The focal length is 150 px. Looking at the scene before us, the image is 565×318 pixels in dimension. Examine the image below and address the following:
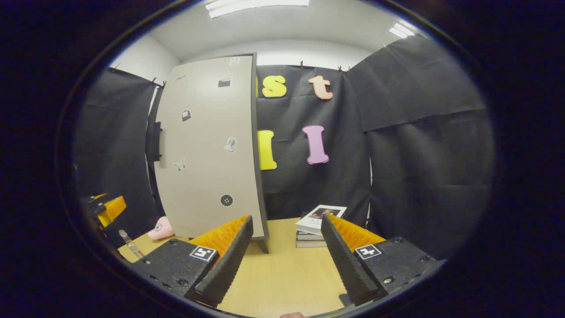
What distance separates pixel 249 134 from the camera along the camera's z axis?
430 millimetres

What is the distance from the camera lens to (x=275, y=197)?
955mm

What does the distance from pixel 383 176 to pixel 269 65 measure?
4.648 feet

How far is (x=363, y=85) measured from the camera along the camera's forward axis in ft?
2.783

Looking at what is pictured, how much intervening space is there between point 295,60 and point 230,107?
1.126 m

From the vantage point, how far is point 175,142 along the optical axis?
384 mm

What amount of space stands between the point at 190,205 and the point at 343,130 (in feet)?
3.555

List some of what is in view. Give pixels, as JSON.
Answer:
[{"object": "bottle", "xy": [129, 243]}]

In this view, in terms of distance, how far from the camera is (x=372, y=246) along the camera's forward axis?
6.6 cm

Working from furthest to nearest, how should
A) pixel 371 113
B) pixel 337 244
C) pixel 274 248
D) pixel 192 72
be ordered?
pixel 371 113 > pixel 274 248 > pixel 192 72 > pixel 337 244

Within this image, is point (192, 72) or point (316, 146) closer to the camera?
point (192, 72)

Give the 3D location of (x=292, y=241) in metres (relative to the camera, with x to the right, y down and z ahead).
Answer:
(0.049, 0.463, 0.621)

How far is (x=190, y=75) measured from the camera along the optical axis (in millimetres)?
377

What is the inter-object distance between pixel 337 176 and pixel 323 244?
1.952 feet

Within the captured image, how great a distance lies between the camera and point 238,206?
430mm

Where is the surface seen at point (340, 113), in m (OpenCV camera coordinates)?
(0.457, -0.438, 0.997)

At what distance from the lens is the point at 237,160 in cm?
42.6
